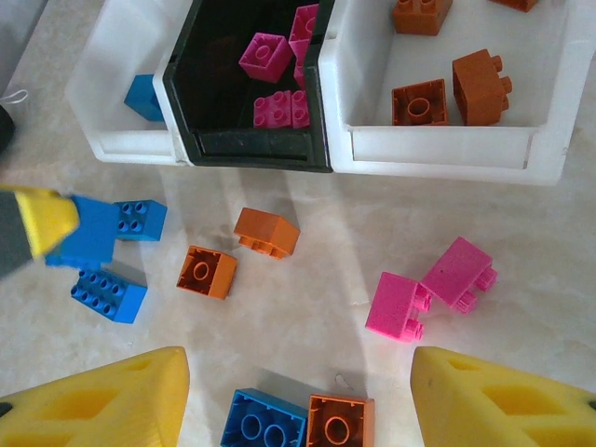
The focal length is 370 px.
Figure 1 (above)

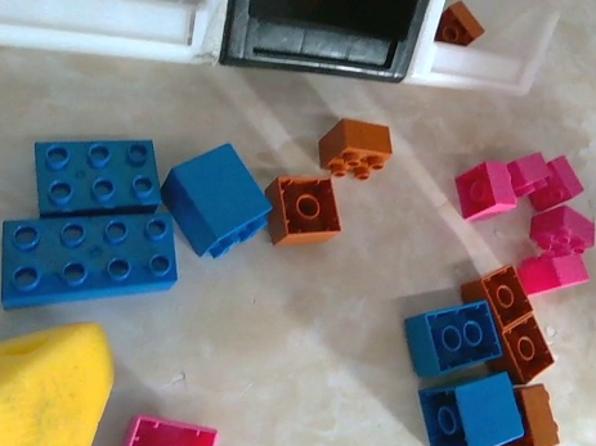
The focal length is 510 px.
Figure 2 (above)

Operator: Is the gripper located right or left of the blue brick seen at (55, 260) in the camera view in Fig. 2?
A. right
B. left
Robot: A. right
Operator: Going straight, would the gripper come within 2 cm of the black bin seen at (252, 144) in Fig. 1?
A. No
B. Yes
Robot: A. No
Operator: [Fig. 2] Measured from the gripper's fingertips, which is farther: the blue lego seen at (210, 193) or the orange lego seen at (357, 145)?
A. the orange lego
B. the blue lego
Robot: A. the orange lego
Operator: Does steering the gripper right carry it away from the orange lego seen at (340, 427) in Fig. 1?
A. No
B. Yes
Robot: A. No
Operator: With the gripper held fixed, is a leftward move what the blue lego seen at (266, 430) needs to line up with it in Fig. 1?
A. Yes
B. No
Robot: B. No
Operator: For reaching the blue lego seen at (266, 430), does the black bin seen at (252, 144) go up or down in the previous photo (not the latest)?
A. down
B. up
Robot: A. down
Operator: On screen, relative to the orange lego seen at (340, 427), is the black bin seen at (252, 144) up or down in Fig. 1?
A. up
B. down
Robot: A. up
